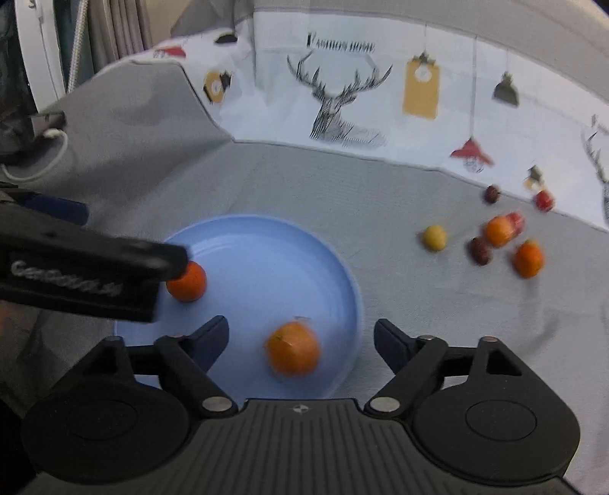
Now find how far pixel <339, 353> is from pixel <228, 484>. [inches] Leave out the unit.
6.7
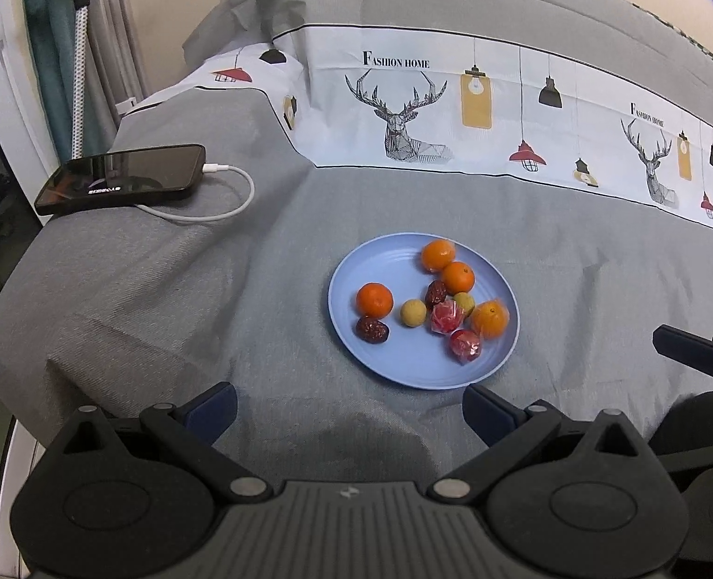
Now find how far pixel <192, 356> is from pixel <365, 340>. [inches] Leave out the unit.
6.7
